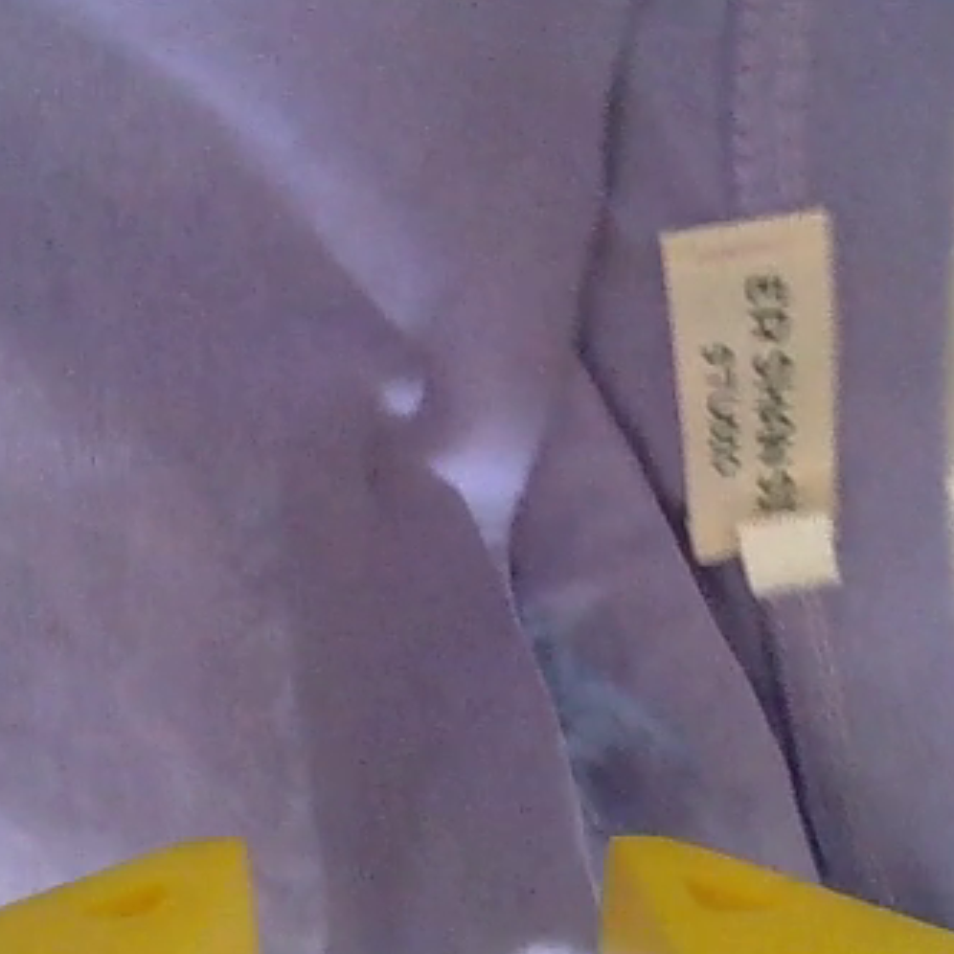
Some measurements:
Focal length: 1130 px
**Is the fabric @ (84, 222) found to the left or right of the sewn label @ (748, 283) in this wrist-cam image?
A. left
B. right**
A. left

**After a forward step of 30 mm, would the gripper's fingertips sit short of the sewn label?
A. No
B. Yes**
B. Yes

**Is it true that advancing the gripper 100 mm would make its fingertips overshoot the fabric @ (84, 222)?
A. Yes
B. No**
A. Yes

